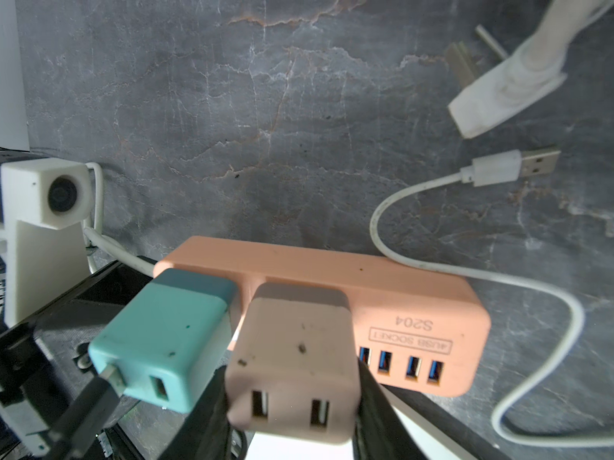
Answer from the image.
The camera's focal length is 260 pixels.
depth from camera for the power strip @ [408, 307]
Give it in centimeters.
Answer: 11.5 cm
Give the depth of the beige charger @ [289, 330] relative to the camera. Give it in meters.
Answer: 0.088 m
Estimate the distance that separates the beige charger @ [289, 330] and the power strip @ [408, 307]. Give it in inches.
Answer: 2.2 in
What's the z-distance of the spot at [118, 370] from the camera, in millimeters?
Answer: 88 mm
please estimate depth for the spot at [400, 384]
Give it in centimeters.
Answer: 12.4 cm
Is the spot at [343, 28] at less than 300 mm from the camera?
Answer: yep
